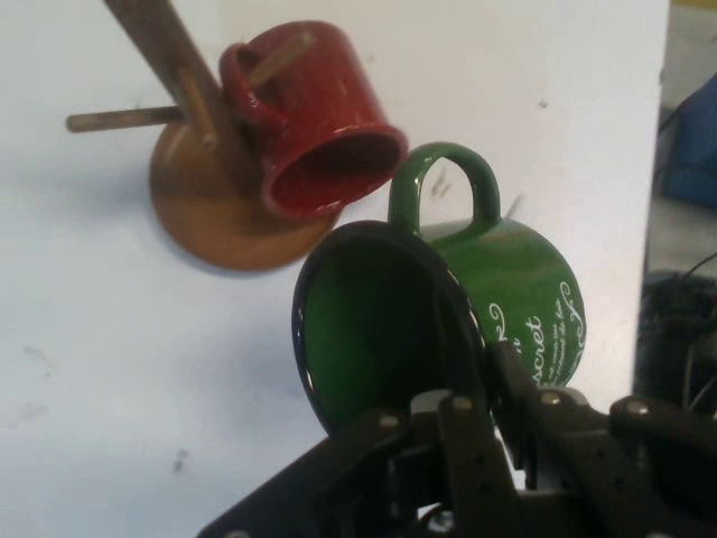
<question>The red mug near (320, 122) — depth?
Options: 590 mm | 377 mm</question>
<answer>377 mm</answer>
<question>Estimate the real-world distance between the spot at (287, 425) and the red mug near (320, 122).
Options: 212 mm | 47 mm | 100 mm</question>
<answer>212 mm</answer>
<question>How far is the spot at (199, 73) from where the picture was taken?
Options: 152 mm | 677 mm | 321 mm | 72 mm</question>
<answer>321 mm</answer>
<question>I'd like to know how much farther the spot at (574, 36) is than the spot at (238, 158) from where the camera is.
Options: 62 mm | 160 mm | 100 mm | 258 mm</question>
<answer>100 mm</answer>
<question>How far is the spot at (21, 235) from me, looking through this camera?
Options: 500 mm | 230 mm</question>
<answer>500 mm</answer>
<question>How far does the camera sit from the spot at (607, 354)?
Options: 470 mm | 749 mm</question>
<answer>470 mm</answer>
